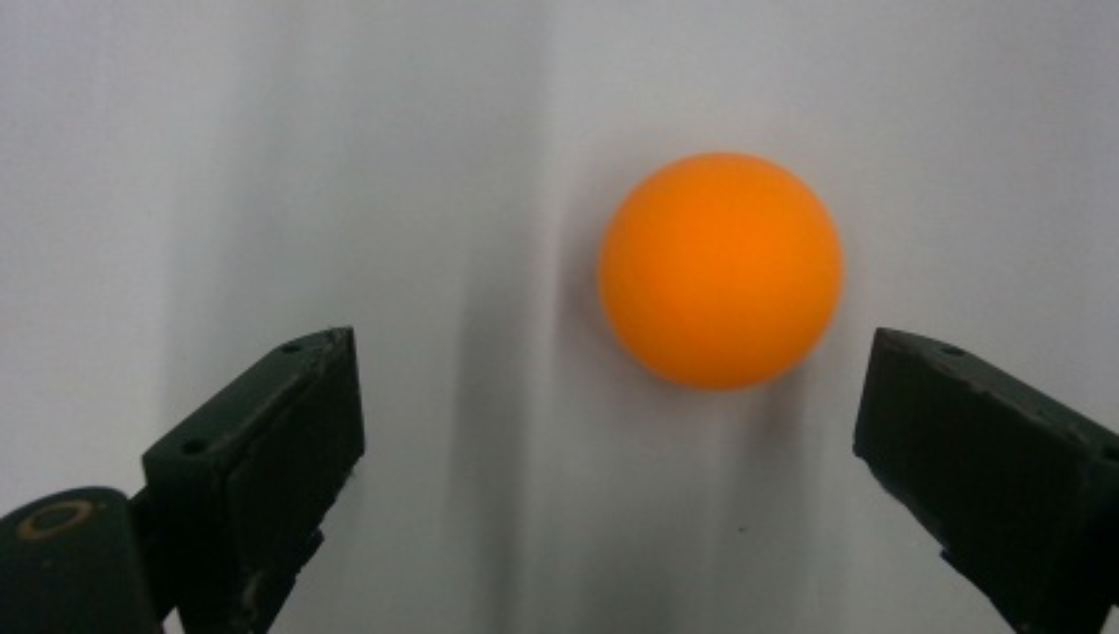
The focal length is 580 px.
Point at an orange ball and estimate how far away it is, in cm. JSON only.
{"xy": [721, 260], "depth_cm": 9.0}
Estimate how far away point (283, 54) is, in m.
0.136
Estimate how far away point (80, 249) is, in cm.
14.2
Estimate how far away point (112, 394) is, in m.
0.141
